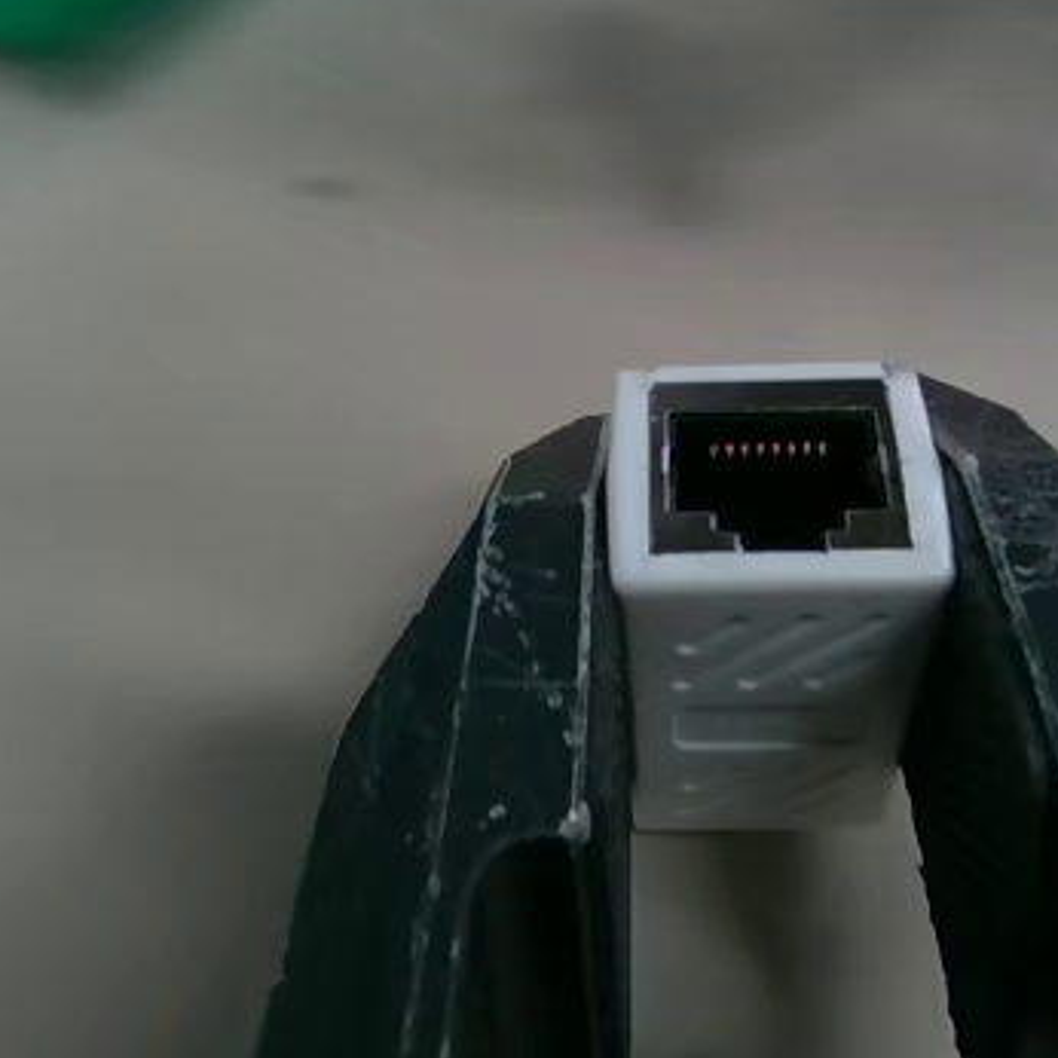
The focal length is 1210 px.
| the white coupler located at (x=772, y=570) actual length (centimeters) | 3.4 |
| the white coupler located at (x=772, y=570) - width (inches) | 0.8 |
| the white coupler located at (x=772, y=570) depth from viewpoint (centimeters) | 7.1 |
